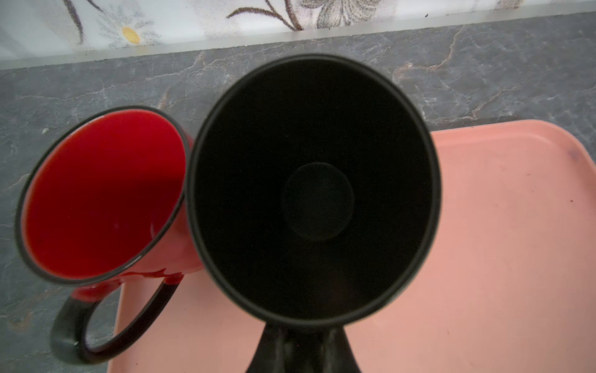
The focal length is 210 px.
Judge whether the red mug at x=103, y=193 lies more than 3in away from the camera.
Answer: yes
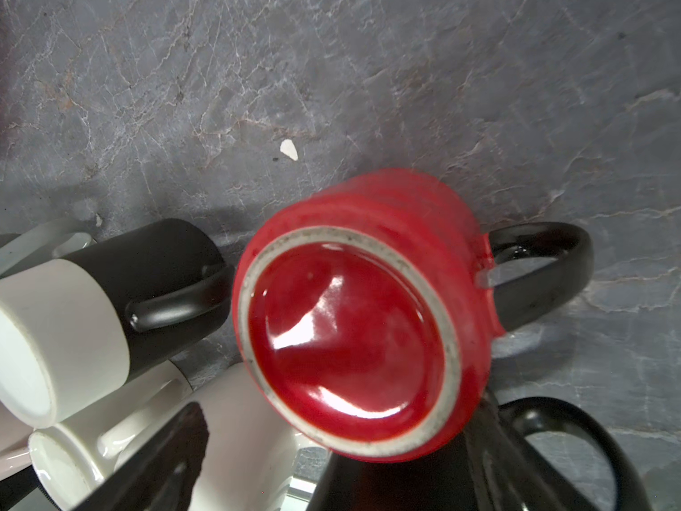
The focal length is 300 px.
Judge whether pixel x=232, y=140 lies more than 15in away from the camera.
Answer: no
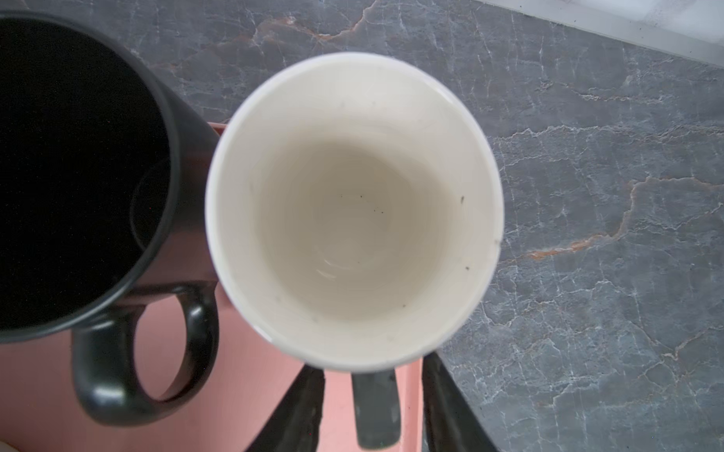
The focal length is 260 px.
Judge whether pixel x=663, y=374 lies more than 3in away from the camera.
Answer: yes
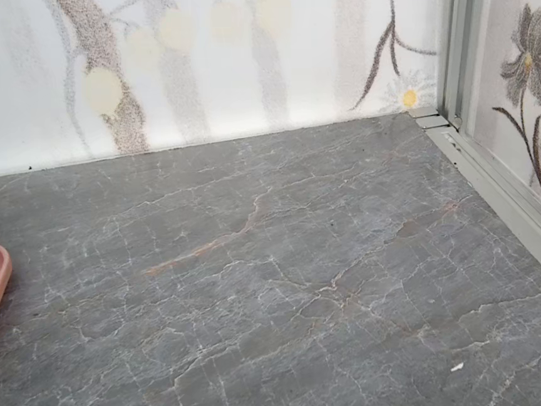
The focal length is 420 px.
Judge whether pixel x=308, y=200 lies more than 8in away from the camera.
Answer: yes
